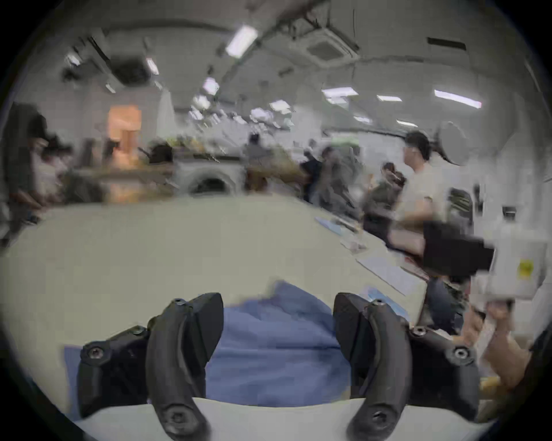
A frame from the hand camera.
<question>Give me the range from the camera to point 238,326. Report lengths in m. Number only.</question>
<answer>0.205</answer>
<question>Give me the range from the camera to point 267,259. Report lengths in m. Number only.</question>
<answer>0.359</answer>
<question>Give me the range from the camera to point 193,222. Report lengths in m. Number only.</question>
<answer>0.408</answer>
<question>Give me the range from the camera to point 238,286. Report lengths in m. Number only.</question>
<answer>0.274</answer>
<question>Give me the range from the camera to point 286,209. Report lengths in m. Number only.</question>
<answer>0.645</answer>
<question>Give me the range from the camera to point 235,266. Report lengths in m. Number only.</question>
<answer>0.315</answer>
